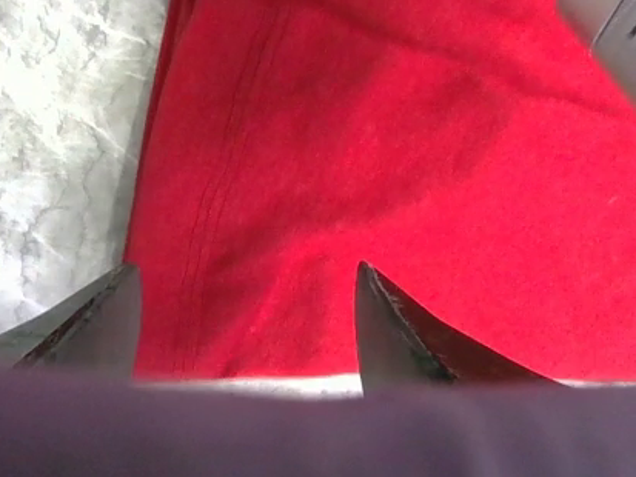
* **camera range to point <390, 310>:** 11.3 centimetres
* **dist point <338, 2> to point <390, 310>:** 9.5 centimetres
* **3D dist point <359, 288> to point <167, 140>:** 6.9 centimetres
* **point <167, 140> or point <362, 333> in front:** point <362, 333>
* **direct distance point <76, 331>–point <362, 333>:** 6.1 centimetres
* **estimated depth of point <207, 143>:** 16.8 centimetres
